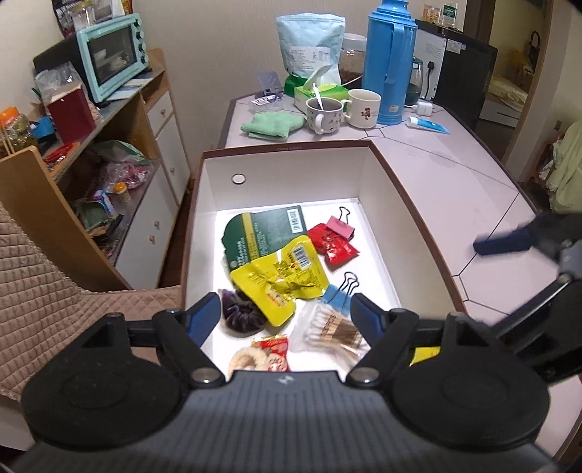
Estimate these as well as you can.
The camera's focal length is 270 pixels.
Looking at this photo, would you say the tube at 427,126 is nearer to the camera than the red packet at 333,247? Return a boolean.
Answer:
False
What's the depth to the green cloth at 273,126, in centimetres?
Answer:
57.6 centimetres from the camera.
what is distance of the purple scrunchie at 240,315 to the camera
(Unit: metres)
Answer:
0.290 metres.
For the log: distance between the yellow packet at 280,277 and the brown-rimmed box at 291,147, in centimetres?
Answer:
Approximately 17.5 centimetres.
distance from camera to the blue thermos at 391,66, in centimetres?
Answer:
52.1 centimetres from the camera.
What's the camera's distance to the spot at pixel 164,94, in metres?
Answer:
That's 1.063 metres.
